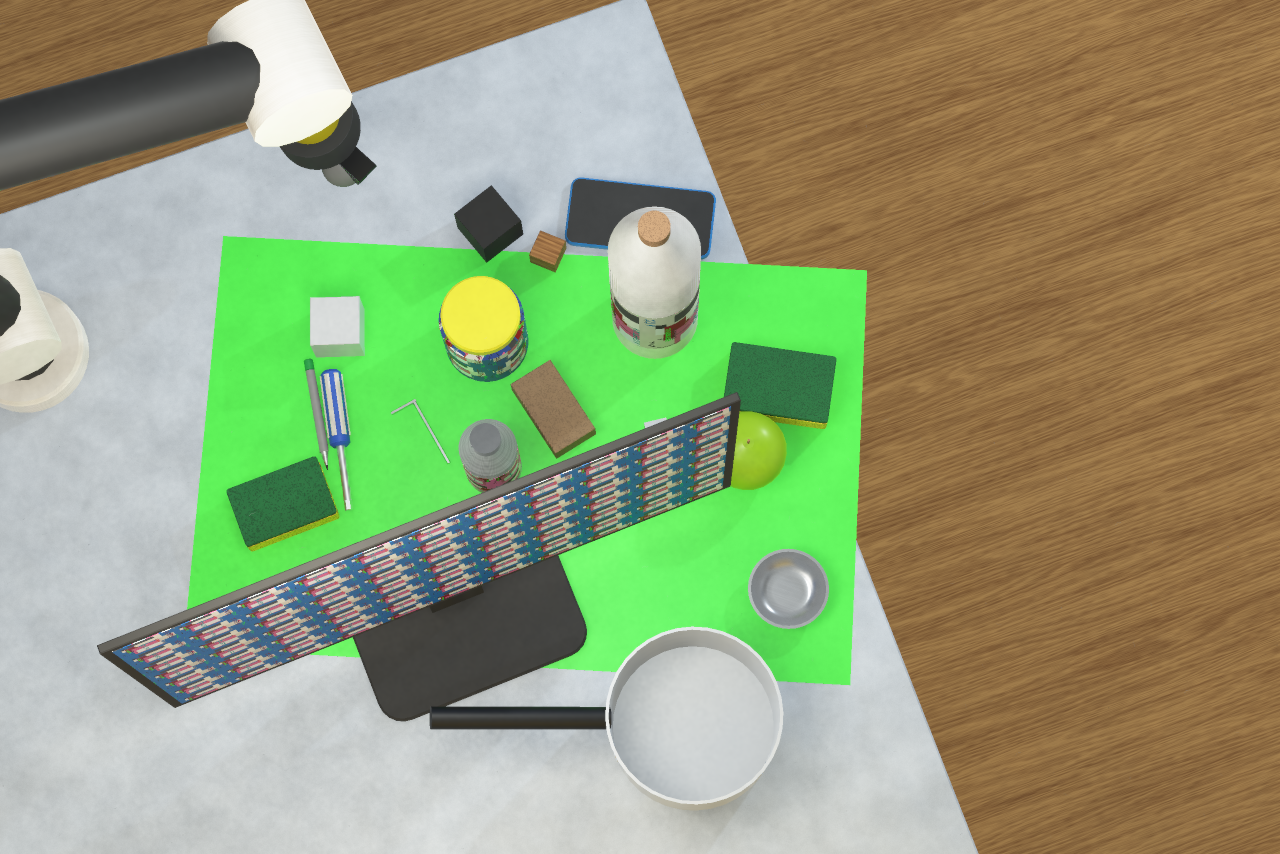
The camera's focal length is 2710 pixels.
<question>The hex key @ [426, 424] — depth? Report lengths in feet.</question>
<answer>9.0</answer>
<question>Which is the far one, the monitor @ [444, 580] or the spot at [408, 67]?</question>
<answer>spot at [408, 67]</answer>
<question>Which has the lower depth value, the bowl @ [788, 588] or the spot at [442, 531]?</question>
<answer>spot at [442, 531]</answer>
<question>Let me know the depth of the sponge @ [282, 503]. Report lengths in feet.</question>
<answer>8.8</answer>
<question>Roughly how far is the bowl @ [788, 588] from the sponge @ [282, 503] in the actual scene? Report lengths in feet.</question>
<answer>1.7</answer>
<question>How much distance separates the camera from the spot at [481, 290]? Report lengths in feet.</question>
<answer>8.7</answer>
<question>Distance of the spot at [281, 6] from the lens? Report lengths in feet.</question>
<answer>7.7</answer>
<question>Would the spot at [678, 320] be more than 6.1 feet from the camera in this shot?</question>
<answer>Yep</answer>
